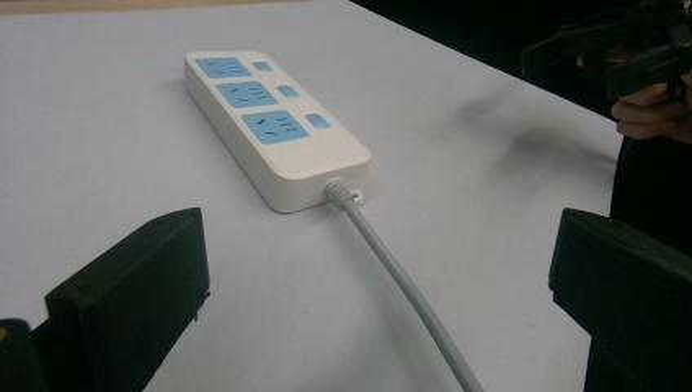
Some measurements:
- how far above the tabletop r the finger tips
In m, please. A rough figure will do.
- I'd estimate 0.08 m.
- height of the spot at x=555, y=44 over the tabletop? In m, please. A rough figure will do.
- It's 0.09 m up.
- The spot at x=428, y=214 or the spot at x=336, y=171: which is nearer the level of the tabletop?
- The spot at x=428, y=214 is lower.
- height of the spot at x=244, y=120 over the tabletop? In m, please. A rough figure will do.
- Its height is 0.03 m.
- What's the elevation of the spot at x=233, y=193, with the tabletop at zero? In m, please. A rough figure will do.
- It's 0.00 m up.
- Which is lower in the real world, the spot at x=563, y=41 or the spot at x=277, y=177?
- The spot at x=277, y=177 is lower.
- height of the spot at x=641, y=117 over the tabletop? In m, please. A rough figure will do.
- It's 0.07 m up.
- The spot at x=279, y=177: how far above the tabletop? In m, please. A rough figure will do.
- It's 0.03 m up.
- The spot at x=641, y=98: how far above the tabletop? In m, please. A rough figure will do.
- It's 0.08 m up.
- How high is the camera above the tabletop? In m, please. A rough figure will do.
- The camera is at 0.15 m.
